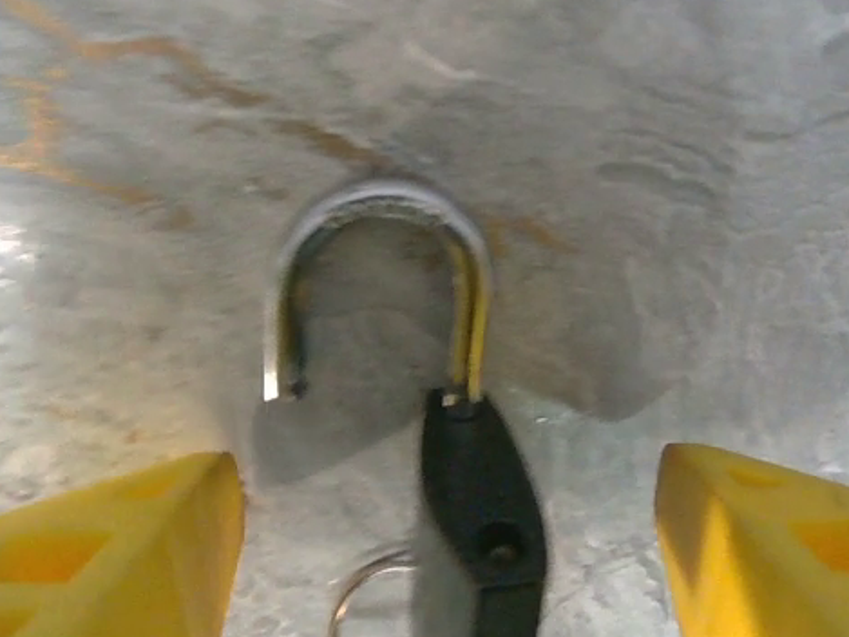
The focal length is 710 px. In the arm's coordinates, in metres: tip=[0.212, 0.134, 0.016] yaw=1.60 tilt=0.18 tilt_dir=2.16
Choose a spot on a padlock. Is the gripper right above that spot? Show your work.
Padlock: pixel (478, 558)
Going straight down, the gripper lands at: (450, 483)
Error right in the picture: about -0.001 m
Error up in the picture: about 0.010 m, after correcting for the viewing angle (in raw pixels, the point is below the landing spot)
Picture right, in the arm's axes = (cos(yaw), sin(yaw)) = (cos(1.60), sin(1.60)) = (-0.029, 1.000)
Picture up, in the arm's axes = (-sin(yaw), cos(yaw)) = (-1.000, -0.029)
Move = error right * picture right + error up * picture up = -0.001 * (-0.029, 1.000) + 0.010 * (-1.000, -0.029) = (-0.010, -0.001) m
New position = tip + move = (0.212, 0.134) + (-0.010, -0.001) = (0.202, 0.133) m
Length of the move = sqrt((-0.010)^2 + (-0.001)^2) = 0.010 m
Lined up (within 0.02 m)? 0.010 < 0.02, so yes
